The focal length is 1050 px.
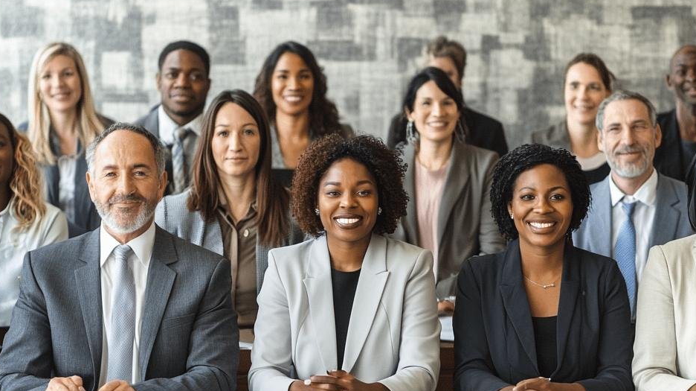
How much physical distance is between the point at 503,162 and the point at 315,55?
12.7 ft

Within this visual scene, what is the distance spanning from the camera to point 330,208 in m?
3.29

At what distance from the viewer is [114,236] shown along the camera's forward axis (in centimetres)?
310

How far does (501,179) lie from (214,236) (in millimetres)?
1242

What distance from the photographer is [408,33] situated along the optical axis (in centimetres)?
714

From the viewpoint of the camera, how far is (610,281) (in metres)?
3.26

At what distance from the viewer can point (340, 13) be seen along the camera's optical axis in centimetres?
712

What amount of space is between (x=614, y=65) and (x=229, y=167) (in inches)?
151

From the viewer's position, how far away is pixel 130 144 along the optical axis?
315 centimetres

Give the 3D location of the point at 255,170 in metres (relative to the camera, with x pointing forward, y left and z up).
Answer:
(4.23, 0.37, 0.10)

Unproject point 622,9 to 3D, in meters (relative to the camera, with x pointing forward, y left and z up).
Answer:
(7.13, -1.86, 1.26)

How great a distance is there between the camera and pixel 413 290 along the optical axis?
10.6 feet

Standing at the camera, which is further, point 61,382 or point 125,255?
point 125,255

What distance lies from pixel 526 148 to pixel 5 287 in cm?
228

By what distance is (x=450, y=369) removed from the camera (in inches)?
144

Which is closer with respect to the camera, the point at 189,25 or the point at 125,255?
the point at 125,255

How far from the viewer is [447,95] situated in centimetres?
499

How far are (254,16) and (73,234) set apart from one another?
2766 mm

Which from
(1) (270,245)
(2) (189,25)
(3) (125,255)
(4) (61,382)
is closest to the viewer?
(4) (61,382)

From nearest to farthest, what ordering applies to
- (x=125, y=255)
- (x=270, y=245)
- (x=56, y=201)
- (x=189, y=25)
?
(x=125, y=255) < (x=270, y=245) < (x=56, y=201) < (x=189, y=25)

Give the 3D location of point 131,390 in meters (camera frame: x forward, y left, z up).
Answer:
(2.67, 0.55, -0.49)

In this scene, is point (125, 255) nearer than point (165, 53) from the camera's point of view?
Yes

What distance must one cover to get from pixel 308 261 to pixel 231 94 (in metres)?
1.23
